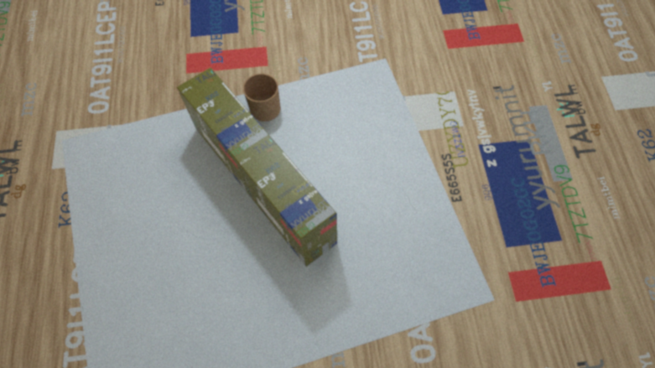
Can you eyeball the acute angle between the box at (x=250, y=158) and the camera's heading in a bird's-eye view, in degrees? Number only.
35

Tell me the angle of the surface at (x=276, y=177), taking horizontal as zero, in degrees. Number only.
0

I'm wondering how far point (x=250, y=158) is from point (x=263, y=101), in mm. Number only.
111

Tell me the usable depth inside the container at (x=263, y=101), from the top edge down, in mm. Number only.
38

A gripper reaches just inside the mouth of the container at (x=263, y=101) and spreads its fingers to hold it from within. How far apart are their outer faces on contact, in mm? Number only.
40

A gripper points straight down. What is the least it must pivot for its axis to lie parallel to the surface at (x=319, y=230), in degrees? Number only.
1

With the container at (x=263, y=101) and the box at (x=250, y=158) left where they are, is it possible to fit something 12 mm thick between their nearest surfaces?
yep

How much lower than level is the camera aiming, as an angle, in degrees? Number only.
63

